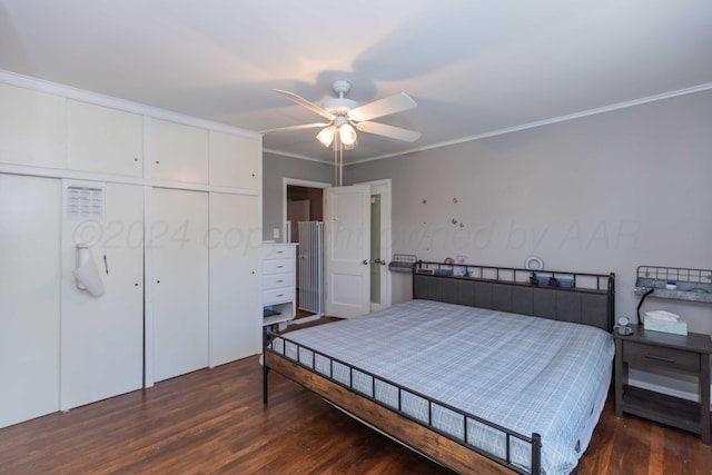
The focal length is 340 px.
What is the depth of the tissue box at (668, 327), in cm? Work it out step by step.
Edge pixels: (643, 324), (687, 328)
Actual size ~ 34.1 cm
Size in pixels = sqrt((687 - 643)**2 + (328 - 324)**2) = 44 px
Depth = focal length * actual size / size in pixels = 340 * 34.1 / 44 = 263.5 cm
